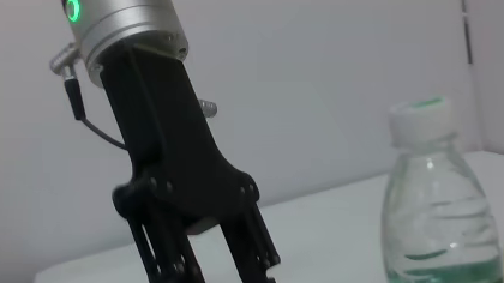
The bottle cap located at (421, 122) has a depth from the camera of 0.354 m.
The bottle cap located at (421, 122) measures 0.019 m across.
